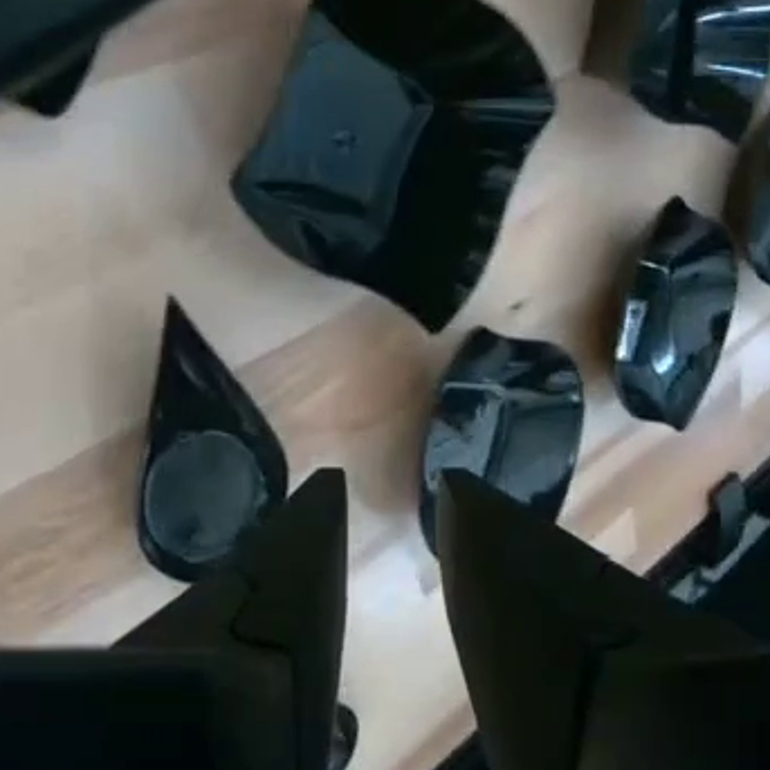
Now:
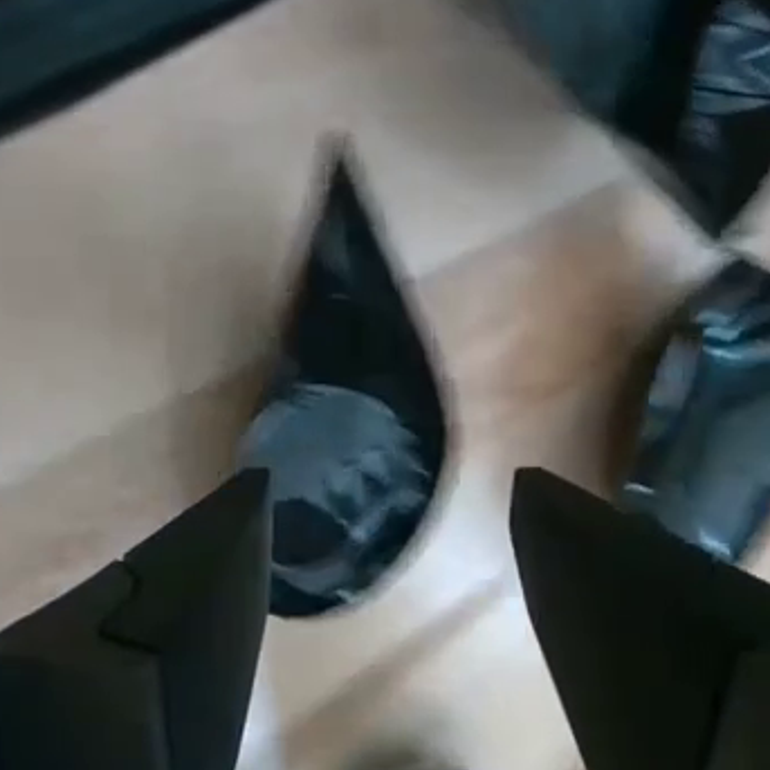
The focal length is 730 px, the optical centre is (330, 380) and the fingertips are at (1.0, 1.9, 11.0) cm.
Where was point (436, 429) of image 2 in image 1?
[270, 454]
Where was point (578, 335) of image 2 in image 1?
[382, 384]
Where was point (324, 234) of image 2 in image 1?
[176, 346]
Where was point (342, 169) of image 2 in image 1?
[176, 315]
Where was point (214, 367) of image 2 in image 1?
[117, 425]
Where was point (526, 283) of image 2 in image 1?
[337, 353]
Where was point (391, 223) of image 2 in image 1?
[224, 334]
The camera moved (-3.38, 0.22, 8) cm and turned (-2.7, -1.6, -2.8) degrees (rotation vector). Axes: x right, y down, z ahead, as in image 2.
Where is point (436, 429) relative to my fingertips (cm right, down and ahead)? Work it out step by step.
Same point in image 1: (270, 454)
Lens distortion: small
Corrected for the turn = (270, 454) rotated by (2.7, 1.6, 2.8) degrees = (288, 417)
Disparity in x = 288 - 436 = -148 px
Pixels from centre = 288 - 330 = -42 px
Depth = (focal length * move right - pixels from centre * move ahead) / disparity = (730 * (-3.38) - (-42) * 8) / (-148) = (-2467.4 - (-336)) / (-148) = -2131.4 / (-148) = 14.4 cm
Right of the camera = (x - centre x) * depth / focal length = (436 - 330) * 14.4 / 730 = 2.1 cm
Down from the camera = (y - centre y) * depth / focal length = (429 - 380) * 14.4 / 730 = 1.0 cm
Offset = (right, down, depth) - fingertips = (2.1, 1.0, 14.4) - (1.0, 1.9, 11.0) = (1.1, -0.9, 3.4) cm
Between the fingers? no
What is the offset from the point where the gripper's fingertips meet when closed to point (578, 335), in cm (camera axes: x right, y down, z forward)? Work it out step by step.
Same point in image 1: (382, 384)
Lens distortion: small
Corrected for the turn = (382, 384) rotated by (2.7, 1.6, 2.8) degrees = (403, 353)
Disparity in x = 403 - 578 = -175 px
Pixels from centre = 403 - 330 = 73 px
Depth = (focal length * move right - pixels from centre * move ahead) / disparity = (730 * (-3.38) - 73 * 8) / (-175) = (-2467.4 - 584) / (-175) = -3051.4 / (-175) = 17.4 cm
Right of the camera = (x - centre x) * depth / focal length = (578 - 330) * 17.4 / 730 = 5.9 cm
Down from the camera = (y - centre y) * depth / focal length = (335 - 380) * 17.4 / 730 = -1.1 cm
Offset = (right, down, depth) - fingertips = (5.9, -1.1, 17.4) - (1.0, 1.9, 11.0) = (4.9, -3.0, 6.4) cm
Between the fingers? no
